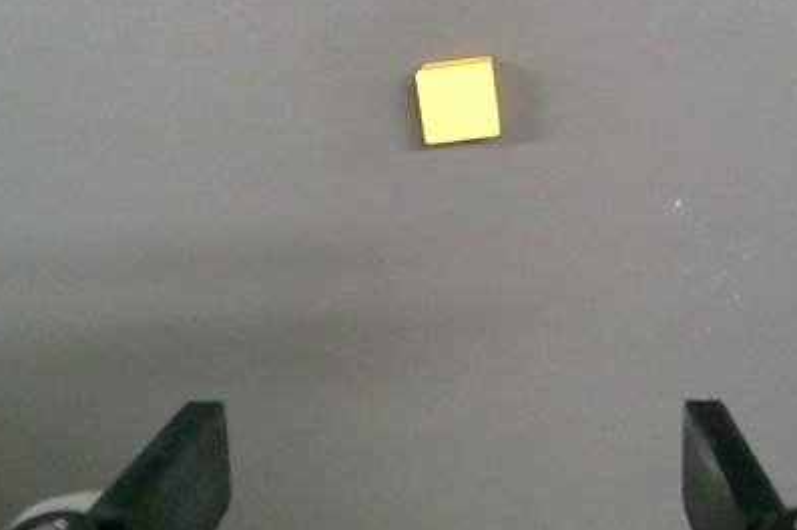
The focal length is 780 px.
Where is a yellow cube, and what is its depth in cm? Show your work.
Location: (456, 89)
Endpoints: (452, 61), (463, 139)
Span in pixels = sqrt((463 - 452)**2 + (139 - 61)**2) = 79 px
Physical span ~ 5.2 cm
Depth = focal length * physical span / span in pixels = 780 * 5.2 / 79 = 51.3 cm
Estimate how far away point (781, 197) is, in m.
0.578
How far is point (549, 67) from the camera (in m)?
0.561
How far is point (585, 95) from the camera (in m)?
0.565
